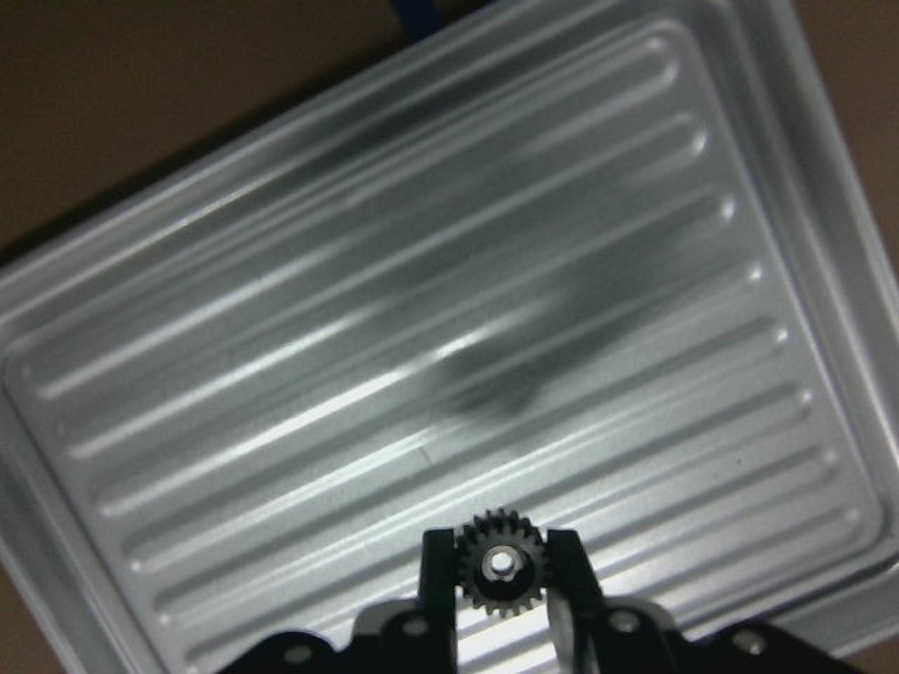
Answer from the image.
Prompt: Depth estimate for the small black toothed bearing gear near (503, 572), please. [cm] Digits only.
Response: 14.7

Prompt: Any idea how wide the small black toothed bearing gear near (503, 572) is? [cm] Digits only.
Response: 1.9

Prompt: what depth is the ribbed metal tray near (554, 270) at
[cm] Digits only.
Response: 20.5

